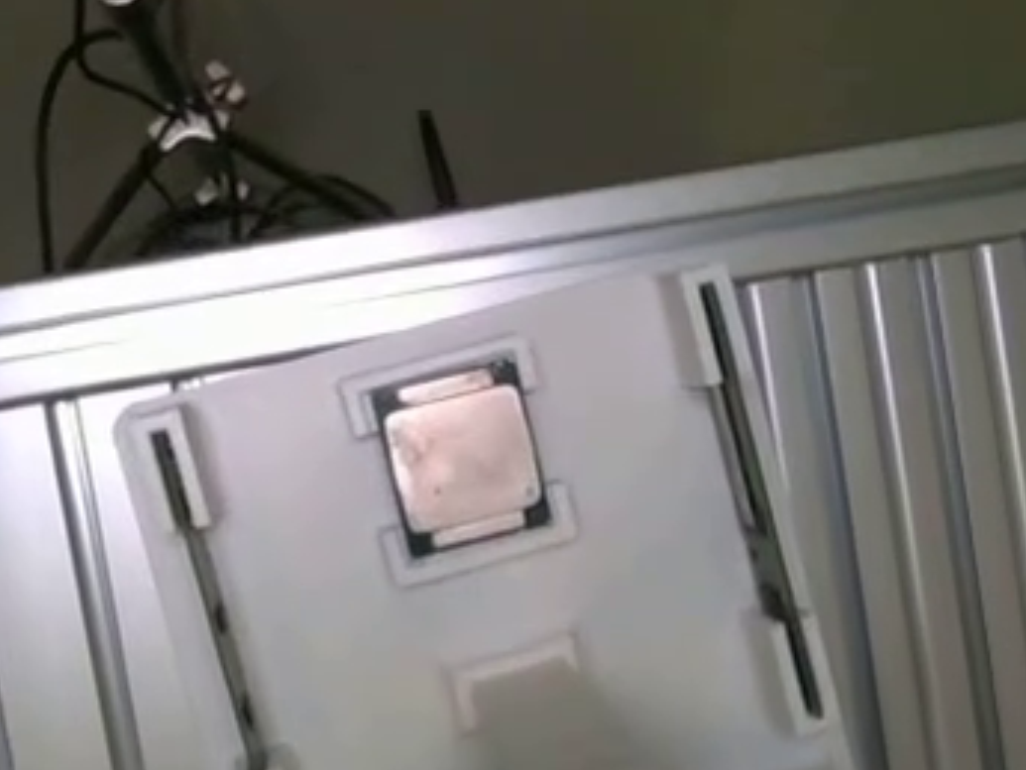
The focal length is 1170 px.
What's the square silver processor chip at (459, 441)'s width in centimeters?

4.2 centimetres

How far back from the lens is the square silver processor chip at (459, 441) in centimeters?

34.6 centimetres

